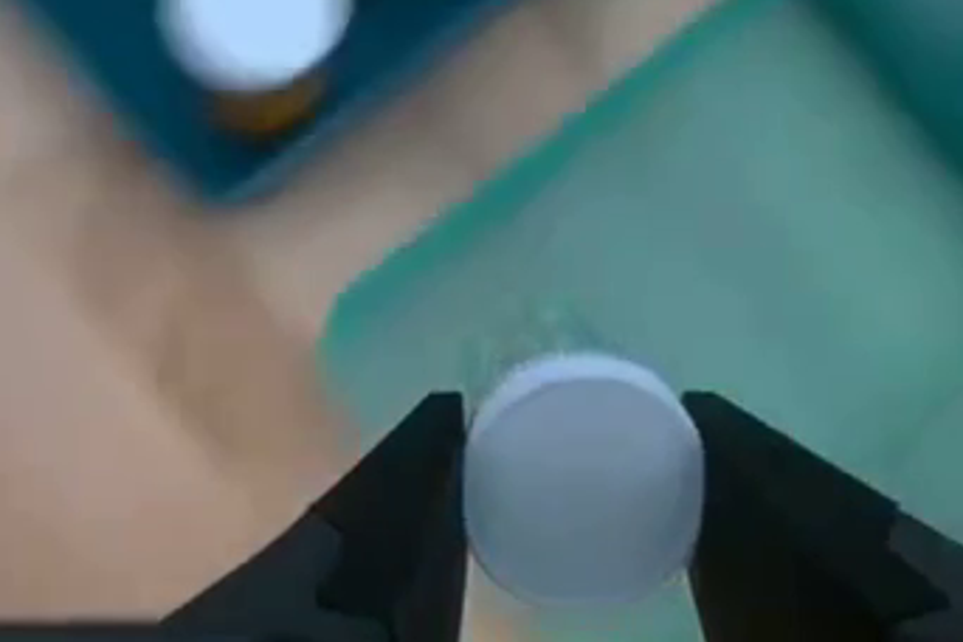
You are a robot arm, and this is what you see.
From where this photo was taken, how far away is the white-capped bottle seen at (578, 477)? Round it.
=> about 4 inches
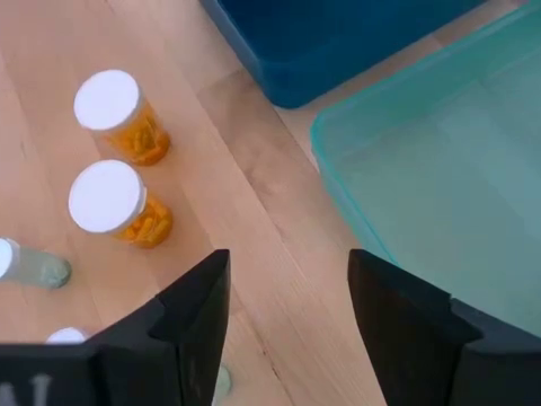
From where this photo was taken, how far away is the teal tray seen at (479, 193)? Round it.
=> about 9 inches
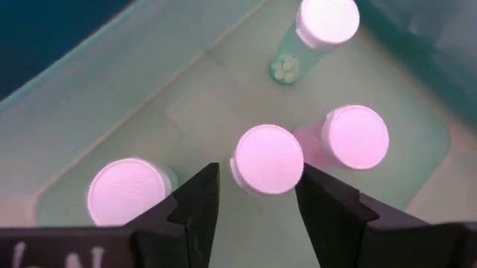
From where this photo was taken, how far away is the white-capped pale bottle seen at (266, 158)? Round it.
=> about 3 inches
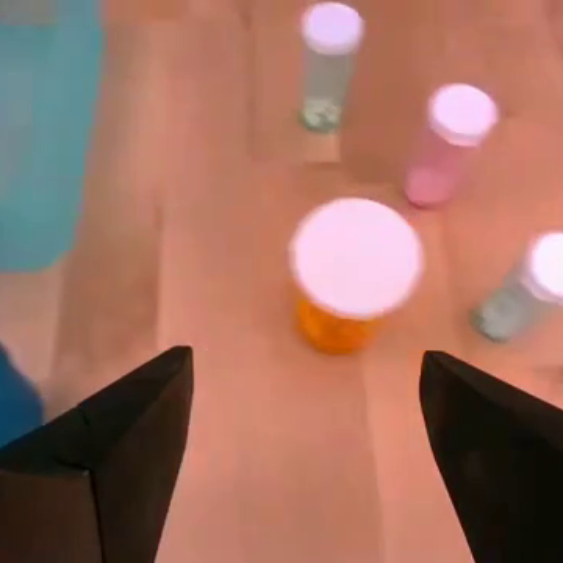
From where this photo was taken, how far away is the amber bottle seen at (354, 280)? Round it.
=> about 7 inches
